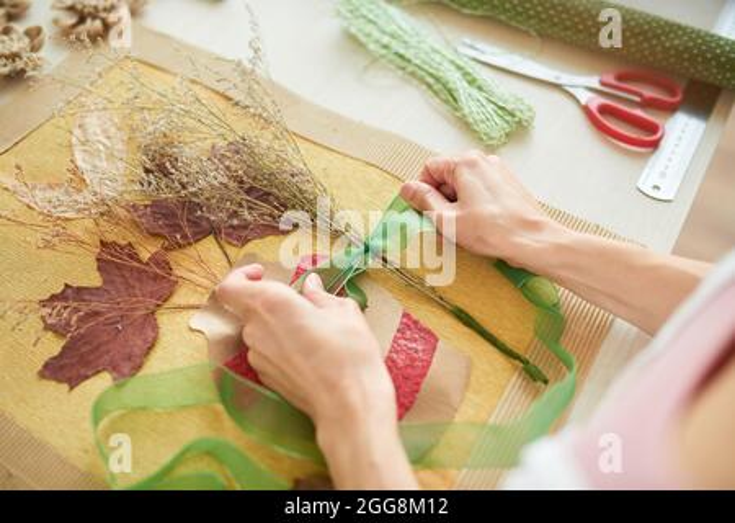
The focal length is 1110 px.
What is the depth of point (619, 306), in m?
0.835
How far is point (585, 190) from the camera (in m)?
0.962
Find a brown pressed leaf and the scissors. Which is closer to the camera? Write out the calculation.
Brown pressed leaf: pixel (201, 214), depth ≈ 91.4 cm
Scissors: pixel (593, 85), depth ≈ 102.6 cm
Depths: 91.4 < 102.6
Answer: brown pressed leaf
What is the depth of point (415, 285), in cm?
88.4
